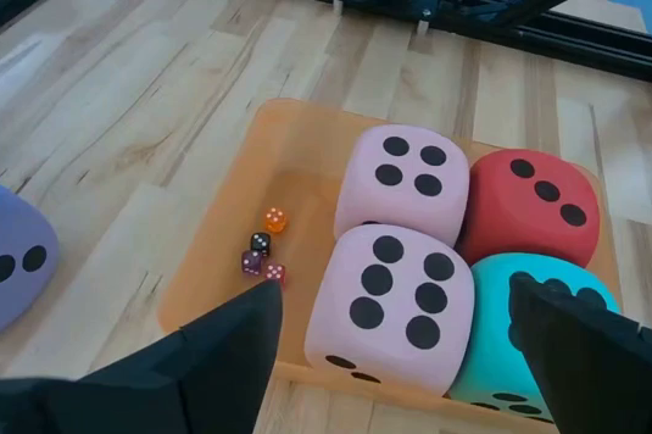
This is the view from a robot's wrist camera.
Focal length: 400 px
Distance from the jaw tips to the purple die at pixel 3,268 along the approach axis (centimetres)? Number only. -> 11
hmm, the purple die at pixel 3,268... left of my hand or right? -> left
